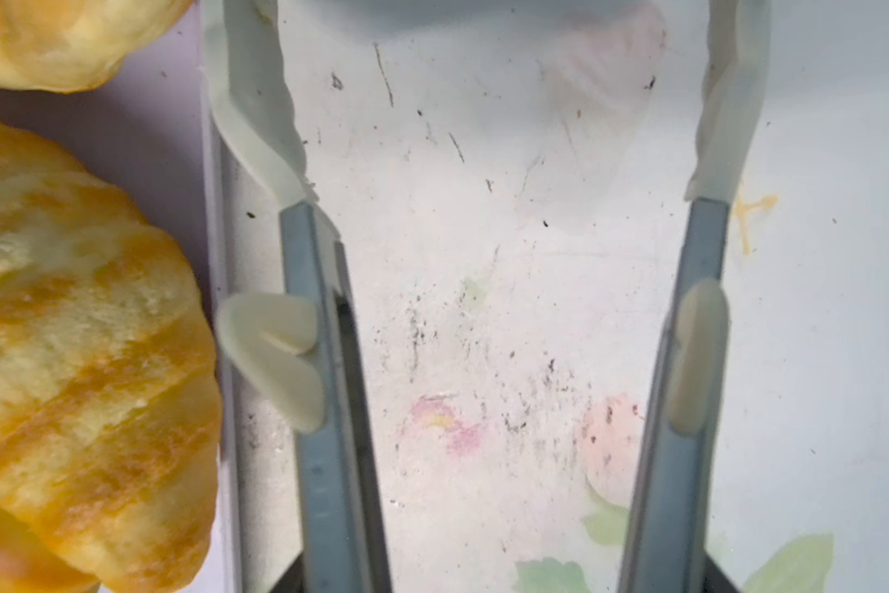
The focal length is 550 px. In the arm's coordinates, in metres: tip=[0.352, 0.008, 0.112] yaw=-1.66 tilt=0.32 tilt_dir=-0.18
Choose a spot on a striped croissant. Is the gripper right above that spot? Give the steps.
Striped croissant: pixel (34, 320)
Where the gripper would land: (476, 366)
Error right in the picture ≈ -0.102 m
Error up in the picture ≈ 0.032 m
Picture right, in the arm's axes = (cos(yaw), sin(yaw)) = (cos(-1.66), sin(-1.66)) = (-0.089, -0.996)
Picture up, in the arm's axes = (-sin(yaw), cos(yaw)) = (0.996, -0.089)
Move = error right × picture right + error up × picture up = -0.102 × (-0.089, -0.996) + 0.032 × (0.996, -0.089) = (0.041, 0.099) m
Target = tip + move = (0.352, 0.008) + (0.041, 0.099) = (0.393, 0.107) m
Distance to move = √(0.041² + 0.099²) = 0.107 m
Lined up (within 0.02 m)? 0.107 ≥ 0.02, so no
